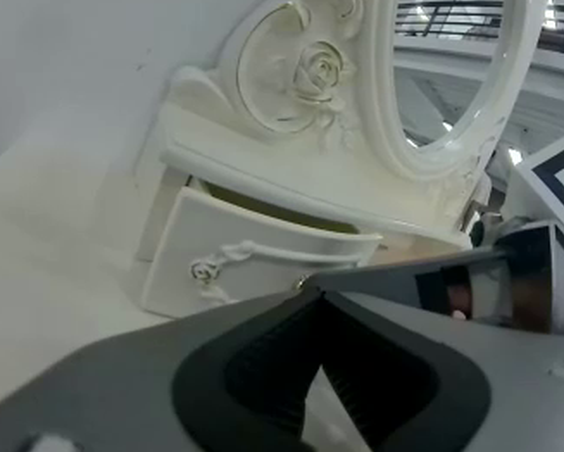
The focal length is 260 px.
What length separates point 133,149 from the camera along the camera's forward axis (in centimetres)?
24.4

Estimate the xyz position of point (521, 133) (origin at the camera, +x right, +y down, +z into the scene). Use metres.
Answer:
(3.781, -1.289, 2.899)

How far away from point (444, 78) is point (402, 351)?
3961 mm

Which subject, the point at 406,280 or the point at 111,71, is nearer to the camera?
the point at 406,280

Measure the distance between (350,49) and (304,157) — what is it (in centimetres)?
14.4

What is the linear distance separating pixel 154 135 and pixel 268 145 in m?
0.121

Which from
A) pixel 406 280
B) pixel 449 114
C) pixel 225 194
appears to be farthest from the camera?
pixel 449 114

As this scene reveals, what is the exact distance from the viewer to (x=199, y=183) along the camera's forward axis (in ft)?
0.456

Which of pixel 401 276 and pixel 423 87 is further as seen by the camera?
pixel 423 87

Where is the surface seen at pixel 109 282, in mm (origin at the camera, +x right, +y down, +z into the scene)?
(-192, 69, 276)

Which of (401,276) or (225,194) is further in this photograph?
(225,194)

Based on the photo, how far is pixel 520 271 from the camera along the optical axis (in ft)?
0.301

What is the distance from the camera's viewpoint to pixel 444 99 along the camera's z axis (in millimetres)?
3333

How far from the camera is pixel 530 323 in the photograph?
88mm

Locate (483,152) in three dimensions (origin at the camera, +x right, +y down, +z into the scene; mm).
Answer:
(529, -173, 541)

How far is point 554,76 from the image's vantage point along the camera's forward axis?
169.2 cm

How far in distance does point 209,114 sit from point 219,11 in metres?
0.108

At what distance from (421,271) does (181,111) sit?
0.232 meters

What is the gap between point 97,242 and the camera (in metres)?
0.269

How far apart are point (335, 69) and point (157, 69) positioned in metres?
0.182

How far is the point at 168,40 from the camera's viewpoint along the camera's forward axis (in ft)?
0.662

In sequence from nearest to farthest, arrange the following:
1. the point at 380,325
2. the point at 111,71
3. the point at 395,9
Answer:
the point at 380,325 → the point at 111,71 → the point at 395,9

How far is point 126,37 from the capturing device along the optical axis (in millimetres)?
185
